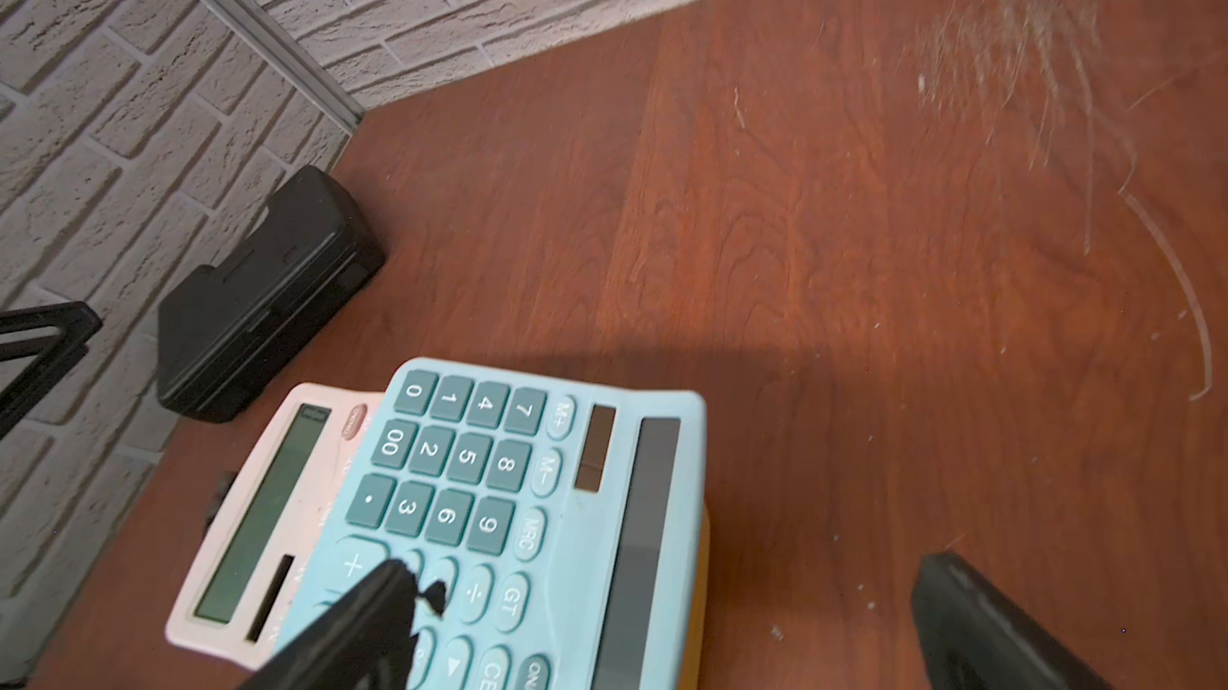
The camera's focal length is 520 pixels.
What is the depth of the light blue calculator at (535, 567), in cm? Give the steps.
Physical span ~ 14.8 cm
Opposite edges: (318, 540), (695, 588)
Apparent span = sqrt((695 - 318)**2 + (588 - 540)**2) = 380 px
Distance from the camera = focal length * physical span / apparent span = 520 * 14.8 / 380 = 20.3 cm
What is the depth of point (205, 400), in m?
0.50
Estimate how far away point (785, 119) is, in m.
0.43
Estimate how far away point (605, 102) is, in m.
0.55
